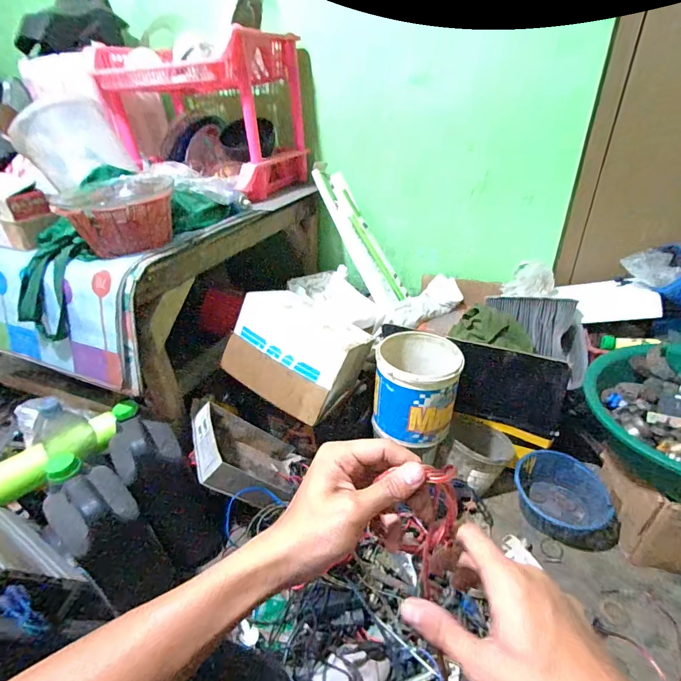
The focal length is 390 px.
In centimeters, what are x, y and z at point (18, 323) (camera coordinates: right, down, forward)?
(-61.8, -3.2, 74.1)

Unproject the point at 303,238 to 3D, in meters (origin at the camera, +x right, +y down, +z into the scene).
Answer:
(-0.109, -0.307, 1.156)

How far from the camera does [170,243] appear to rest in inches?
29.27

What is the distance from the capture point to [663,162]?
876mm

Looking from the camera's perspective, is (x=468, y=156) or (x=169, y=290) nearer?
(x=169, y=290)

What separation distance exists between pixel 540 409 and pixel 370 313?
0.487 metres

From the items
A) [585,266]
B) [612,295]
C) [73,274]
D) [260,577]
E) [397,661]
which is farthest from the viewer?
[585,266]

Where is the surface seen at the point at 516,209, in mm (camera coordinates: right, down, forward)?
(460, -343, 1009)

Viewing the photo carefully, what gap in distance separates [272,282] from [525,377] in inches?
27.68

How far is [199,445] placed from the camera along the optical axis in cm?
77.9

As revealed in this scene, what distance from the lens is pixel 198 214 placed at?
0.830 m

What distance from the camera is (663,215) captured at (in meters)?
0.924

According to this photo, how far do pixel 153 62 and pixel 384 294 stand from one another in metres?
0.829

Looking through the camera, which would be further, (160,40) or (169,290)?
(160,40)

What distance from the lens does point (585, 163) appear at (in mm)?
918

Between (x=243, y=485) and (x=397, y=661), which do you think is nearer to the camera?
(x=397, y=661)

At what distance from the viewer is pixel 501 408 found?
0.904 m

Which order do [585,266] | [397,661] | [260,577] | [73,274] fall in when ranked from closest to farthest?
[260,577]
[397,661]
[73,274]
[585,266]

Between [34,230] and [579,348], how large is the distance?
1.201m

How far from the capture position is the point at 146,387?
2.456 ft

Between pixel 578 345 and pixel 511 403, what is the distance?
0.681 ft

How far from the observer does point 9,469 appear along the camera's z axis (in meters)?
0.776

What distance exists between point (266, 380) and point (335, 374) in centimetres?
15.8
